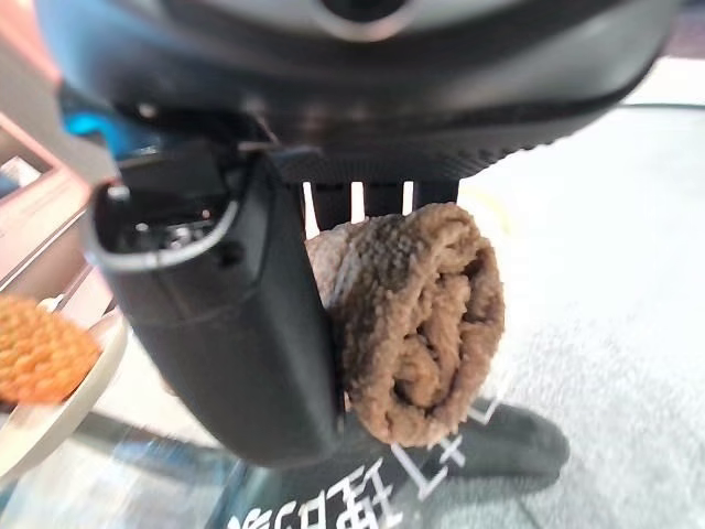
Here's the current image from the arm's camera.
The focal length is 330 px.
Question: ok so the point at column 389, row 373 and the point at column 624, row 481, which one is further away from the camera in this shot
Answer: The point at column 624, row 481.

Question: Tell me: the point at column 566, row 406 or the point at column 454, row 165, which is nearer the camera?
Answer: The point at column 454, row 165.

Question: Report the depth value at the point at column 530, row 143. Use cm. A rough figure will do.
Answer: Approx. 6 centimetres.

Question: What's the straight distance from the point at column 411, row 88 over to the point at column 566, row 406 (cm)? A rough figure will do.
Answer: Approx. 10 centimetres.

